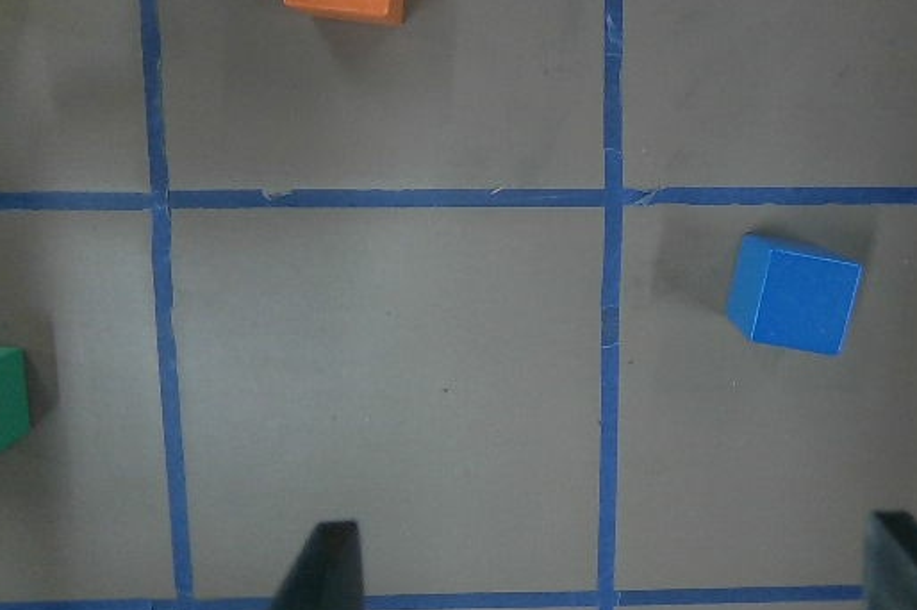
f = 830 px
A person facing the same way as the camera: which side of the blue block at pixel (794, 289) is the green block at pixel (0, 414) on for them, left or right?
Left.
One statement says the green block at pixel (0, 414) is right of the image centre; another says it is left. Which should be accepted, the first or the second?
The second.
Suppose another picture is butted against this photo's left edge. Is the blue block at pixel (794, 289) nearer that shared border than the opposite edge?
No.
